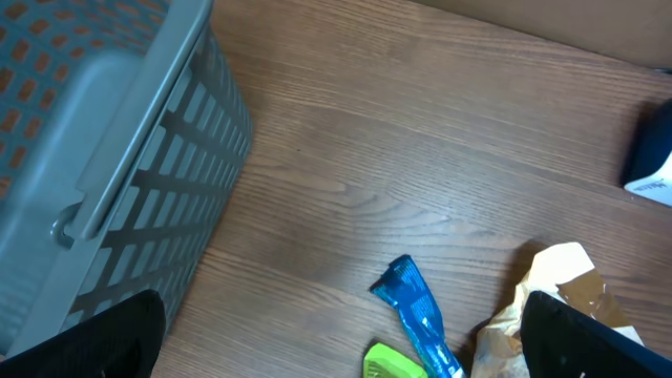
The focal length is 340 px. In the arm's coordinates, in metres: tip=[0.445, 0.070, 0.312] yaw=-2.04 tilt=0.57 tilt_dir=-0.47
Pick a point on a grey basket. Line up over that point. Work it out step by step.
Grey basket: pixel (95, 158)
Where the gripper would land: (335, 249)
Error right in the image ≈ -0.103 m
Error up in the image ≈ 0.051 m
Image right, in the arm's axes = (cos(yaw), sin(yaw)) = (cos(-2.04), sin(-2.04)) = (-0.452, -0.892)
Image up, in the arm's axes = (-sin(yaw), cos(yaw)) = (0.892, -0.452)
Move = error right × image right + error up × image up = -0.103 × (-0.452, -0.892) + 0.051 × (0.892, -0.452) = (0.092, 0.069) m
Target = tip + move = (0.445, 0.070) + (0.092, 0.069) = (0.537, 0.139) m
Length of the move = √(0.092² + 0.069²) = 0.115 m
Already lined up (within 0.02 m)? 0.115 ≥ 0.02, so no
